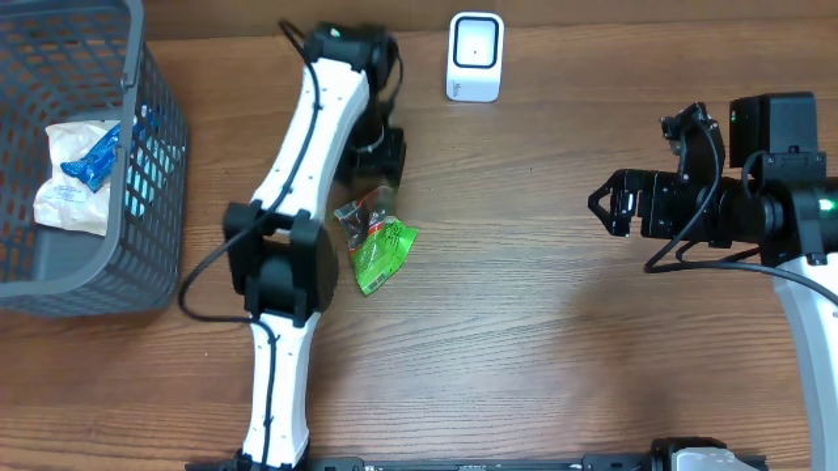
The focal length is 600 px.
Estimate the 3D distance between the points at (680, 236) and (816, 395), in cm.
21.0
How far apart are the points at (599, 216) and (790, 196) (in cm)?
23.2
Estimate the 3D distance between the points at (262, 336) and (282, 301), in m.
0.05
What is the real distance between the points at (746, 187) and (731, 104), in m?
0.07
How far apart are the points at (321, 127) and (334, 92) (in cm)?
4.1
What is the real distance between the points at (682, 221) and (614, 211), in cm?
6.4
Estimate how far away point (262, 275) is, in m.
0.58
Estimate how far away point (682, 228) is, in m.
0.58
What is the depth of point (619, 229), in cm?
60.2
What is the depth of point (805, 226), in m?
0.42
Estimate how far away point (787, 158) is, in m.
0.48
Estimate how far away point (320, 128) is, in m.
0.57
